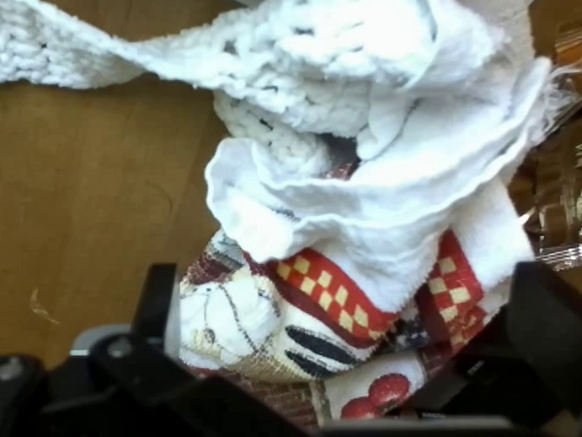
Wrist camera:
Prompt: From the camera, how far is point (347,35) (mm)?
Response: 172

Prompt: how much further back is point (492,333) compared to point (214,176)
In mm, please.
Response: 150

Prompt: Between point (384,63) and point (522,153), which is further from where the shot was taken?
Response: point (522,153)

